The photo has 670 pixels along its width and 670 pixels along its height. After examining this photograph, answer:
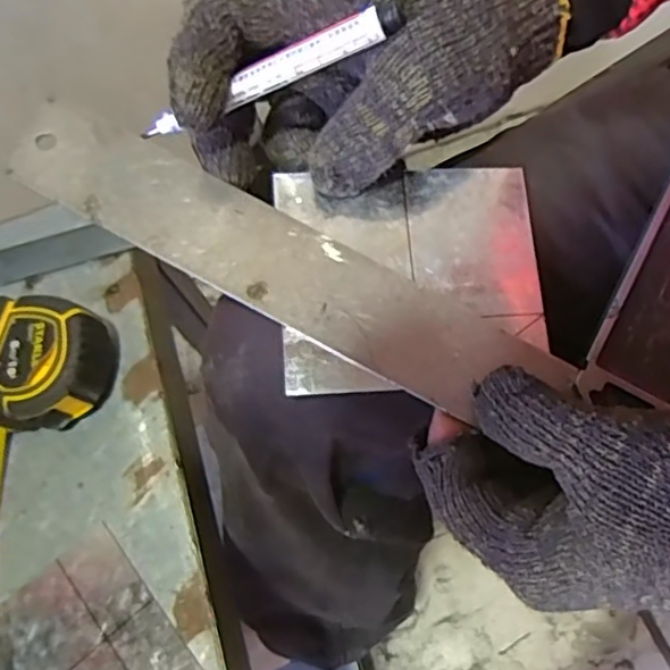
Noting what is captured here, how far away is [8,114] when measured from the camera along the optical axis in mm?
883

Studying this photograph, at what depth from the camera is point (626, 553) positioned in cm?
20.1

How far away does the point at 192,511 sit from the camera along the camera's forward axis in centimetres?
36.3

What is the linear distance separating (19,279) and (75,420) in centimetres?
11.3

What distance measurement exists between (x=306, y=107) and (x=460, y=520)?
0.20m

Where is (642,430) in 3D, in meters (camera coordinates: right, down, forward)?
(0.101, 0.031, 0.205)

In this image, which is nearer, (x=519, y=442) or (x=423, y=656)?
(x=519, y=442)

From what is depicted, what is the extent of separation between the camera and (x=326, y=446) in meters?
0.29

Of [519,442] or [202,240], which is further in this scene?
[202,240]

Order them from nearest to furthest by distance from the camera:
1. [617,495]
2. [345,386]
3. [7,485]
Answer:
[617,495]
[345,386]
[7,485]

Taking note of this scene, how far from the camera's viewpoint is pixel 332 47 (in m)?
0.27

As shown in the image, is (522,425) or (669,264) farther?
(669,264)

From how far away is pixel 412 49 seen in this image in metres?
0.26

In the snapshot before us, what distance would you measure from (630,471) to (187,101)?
0.21 metres

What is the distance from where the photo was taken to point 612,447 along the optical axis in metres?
0.20

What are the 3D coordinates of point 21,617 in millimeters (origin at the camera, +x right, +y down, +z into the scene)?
(-165, 150, 352)

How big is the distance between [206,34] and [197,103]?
0.081 feet

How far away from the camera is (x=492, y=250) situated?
0.29 meters

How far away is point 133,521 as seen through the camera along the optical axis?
0.36 meters

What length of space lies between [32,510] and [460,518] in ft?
0.85

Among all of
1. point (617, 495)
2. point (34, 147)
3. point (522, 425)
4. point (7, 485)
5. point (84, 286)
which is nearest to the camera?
point (617, 495)

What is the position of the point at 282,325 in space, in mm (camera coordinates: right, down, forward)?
(-21, -3, 274)

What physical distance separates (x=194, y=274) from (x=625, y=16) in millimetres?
235
